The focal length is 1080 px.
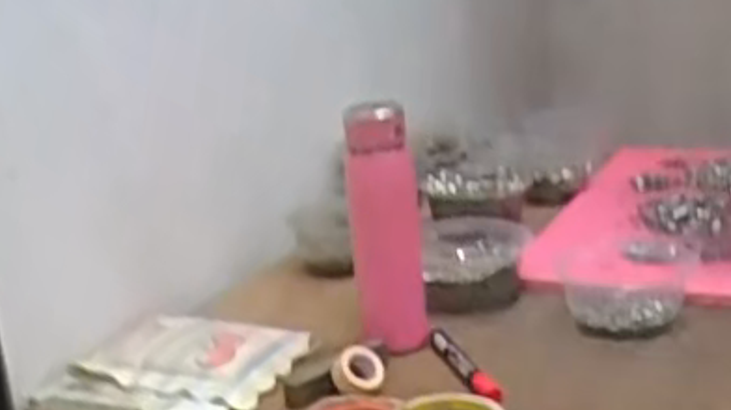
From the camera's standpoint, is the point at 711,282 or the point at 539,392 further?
the point at 711,282

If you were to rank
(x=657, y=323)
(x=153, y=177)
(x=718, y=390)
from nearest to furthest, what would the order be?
(x=718, y=390) → (x=657, y=323) → (x=153, y=177)

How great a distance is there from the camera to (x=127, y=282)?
1.253 metres

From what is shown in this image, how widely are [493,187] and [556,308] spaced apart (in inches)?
9.50

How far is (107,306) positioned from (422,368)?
47.2cm

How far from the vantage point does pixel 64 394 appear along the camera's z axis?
90.2cm

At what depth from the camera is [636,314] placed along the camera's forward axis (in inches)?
38.25

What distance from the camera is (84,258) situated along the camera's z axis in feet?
4.077

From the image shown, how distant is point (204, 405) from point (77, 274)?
1.373 ft

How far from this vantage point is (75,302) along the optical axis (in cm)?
125.6

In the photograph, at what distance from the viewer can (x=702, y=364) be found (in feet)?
2.894

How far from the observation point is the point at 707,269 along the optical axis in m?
1.095

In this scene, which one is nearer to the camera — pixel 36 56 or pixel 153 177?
pixel 36 56

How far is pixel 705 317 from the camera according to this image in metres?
0.994

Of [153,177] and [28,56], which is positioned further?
[153,177]

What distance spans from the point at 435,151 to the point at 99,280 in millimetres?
492

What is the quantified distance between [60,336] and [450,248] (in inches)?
18.46

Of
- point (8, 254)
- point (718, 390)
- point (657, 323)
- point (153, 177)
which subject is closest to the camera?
point (718, 390)

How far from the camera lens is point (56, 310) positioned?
1.262 meters

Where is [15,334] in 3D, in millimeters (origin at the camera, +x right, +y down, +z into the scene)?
(-401, 149, 1253)

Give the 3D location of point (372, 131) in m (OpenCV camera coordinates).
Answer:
(0.006, -0.063, 0.932)

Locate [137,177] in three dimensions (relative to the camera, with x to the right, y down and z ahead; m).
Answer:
(-0.287, -0.034, 1.376)

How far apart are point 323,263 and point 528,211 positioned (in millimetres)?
329
